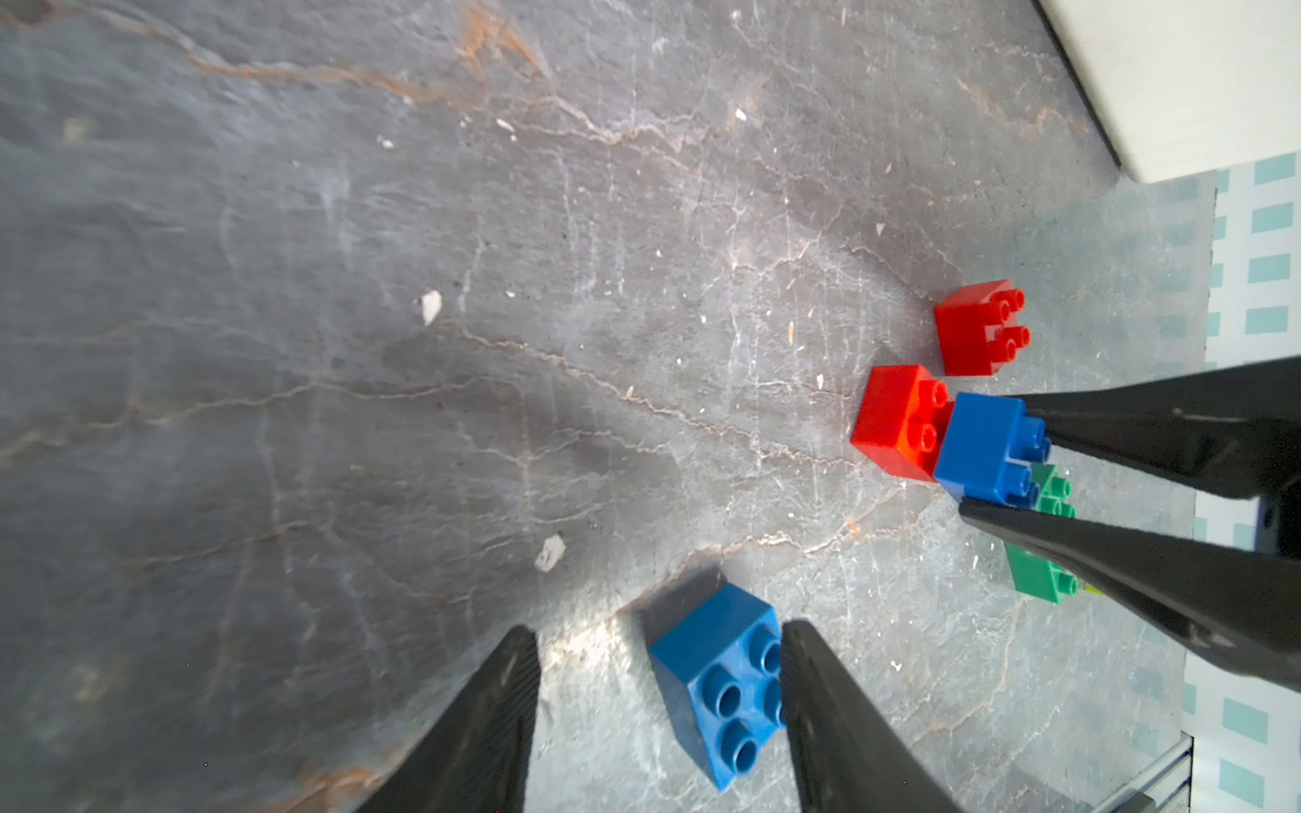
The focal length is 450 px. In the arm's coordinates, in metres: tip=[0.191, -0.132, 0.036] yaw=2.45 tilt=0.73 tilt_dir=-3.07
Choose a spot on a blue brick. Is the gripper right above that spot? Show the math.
Blue brick: pixel (715, 658)
Going straight down, the gripper lands at: (598, 603)
Gap right in the picture: about 0.024 m
Gap up in the picture: about -0.013 m
Picture right, in the arm's axes = (cos(yaw), sin(yaw)) = (cos(2.45), sin(2.45)) = (-0.770, 0.638)
Picture up, in the arm's axes = (-sin(yaw), cos(yaw)) = (-0.638, -0.770)
Move = gap right * picture right + gap up * picture up = 0.024 * (-0.770, 0.638) + (-0.013) * (-0.638, -0.770) = (-0.010, 0.025) m
Target = tip + move = (0.191, -0.132) + (-0.010, 0.025) = (0.181, -0.107) m
Distance to move = sqrt((-0.010)^2 + 0.025^2) = 0.027 m
Lined up (within 0.02 m)? 0.027 >= 0.02, so no
